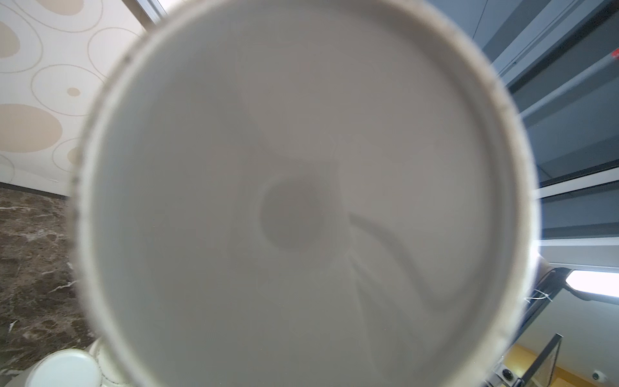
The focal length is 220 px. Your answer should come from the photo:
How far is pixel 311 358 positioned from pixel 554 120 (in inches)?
120.85

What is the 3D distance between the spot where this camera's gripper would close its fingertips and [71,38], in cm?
56.9

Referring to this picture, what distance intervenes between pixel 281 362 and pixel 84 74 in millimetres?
596

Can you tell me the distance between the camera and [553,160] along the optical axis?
7.227 ft

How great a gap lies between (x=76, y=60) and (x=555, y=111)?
3.128 meters

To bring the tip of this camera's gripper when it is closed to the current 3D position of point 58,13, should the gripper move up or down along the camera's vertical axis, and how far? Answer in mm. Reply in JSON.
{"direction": "up", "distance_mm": 317}

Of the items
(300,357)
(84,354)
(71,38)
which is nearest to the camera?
(300,357)

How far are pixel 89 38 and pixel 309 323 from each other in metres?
0.575

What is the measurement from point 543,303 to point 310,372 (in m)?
0.932

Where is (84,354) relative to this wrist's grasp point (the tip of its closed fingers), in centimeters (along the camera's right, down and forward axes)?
(-25.9, 12.3, 15.8)

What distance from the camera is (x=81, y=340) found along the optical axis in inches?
13.92

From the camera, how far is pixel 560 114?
1942 millimetres

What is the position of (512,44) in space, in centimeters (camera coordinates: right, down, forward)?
(158.7, -107.8, 166.3)

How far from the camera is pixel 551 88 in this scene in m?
1.897

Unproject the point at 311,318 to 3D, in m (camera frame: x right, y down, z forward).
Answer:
(0.002, 0.043, 0.081)

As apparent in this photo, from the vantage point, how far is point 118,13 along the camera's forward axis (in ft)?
1.254

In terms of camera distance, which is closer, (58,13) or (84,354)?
(84,354)

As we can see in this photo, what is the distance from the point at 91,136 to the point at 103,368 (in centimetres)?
35.0

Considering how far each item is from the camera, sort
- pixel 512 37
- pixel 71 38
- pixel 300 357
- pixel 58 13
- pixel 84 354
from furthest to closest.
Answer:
pixel 512 37, pixel 71 38, pixel 58 13, pixel 84 354, pixel 300 357

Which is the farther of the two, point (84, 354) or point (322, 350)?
point (84, 354)

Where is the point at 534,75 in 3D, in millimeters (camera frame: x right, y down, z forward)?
(2052, -1005, 1949)

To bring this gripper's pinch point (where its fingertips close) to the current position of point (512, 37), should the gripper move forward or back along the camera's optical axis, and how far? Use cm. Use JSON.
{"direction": "forward", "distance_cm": 181.7}

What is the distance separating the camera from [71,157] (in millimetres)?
498

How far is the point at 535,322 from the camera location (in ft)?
2.157

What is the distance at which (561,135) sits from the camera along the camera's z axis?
80.07 inches

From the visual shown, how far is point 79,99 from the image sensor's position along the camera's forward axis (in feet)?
1.422
